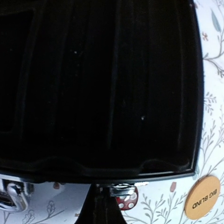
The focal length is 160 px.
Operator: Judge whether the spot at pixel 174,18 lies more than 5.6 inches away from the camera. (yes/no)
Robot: no
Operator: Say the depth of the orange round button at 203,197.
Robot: Looks like 4.8 inches.
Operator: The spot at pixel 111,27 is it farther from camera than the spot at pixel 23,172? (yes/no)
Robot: yes
